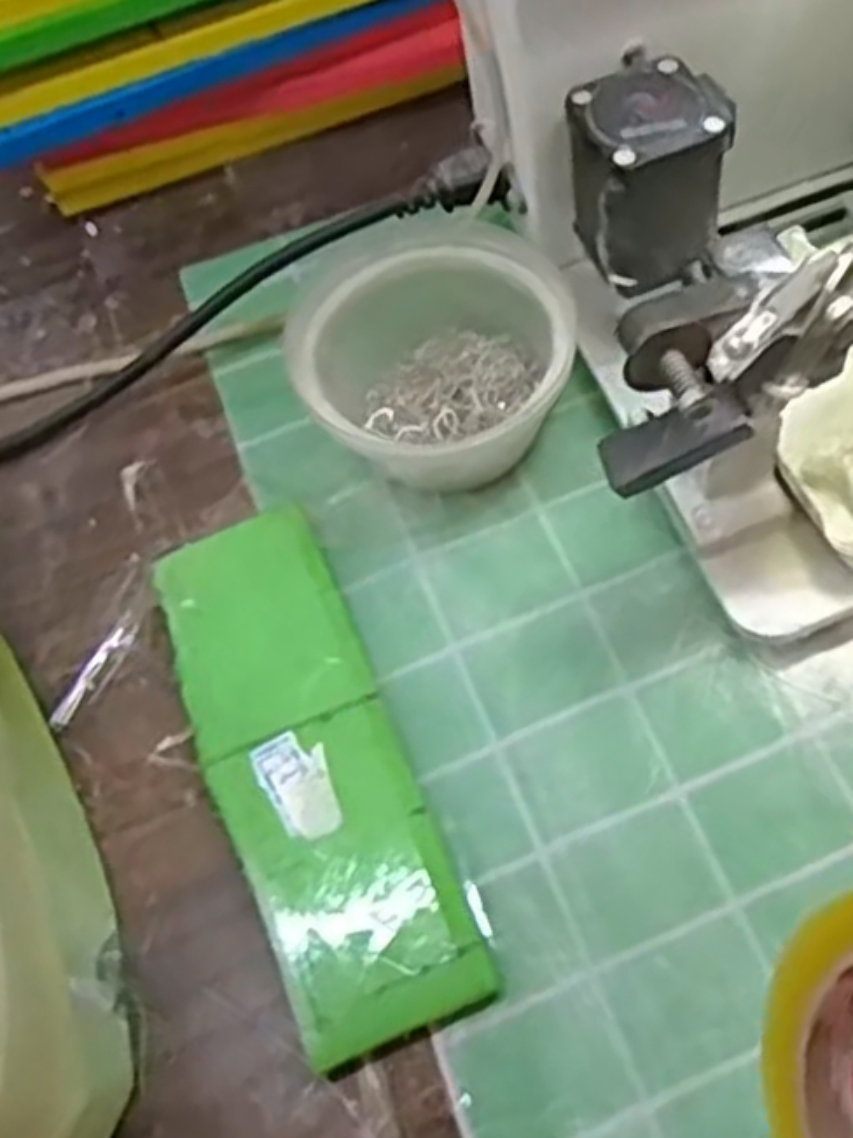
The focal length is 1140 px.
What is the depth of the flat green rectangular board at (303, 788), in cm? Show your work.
Edge pixels: (204, 538), (410, 1034)
Actual size ≈ 17.0 cm
Size in pixels = √((410 - 204)² + (1034 - 538)²) = 537 px
Distance from the camera = focal length × actual size / size in pixels = 1140 × 17.0 / 537 = 36.1 cm
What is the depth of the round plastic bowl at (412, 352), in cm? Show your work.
Edge pixels: (283, 348), (576, 348)
Actual size ≈ 10.9 cm
Size in pixels = 576 - 283 = 293 px
Distance from the camera = focal length × actual size / size in pixels = 1140 × 10.9 / 293 = 42.4 cm
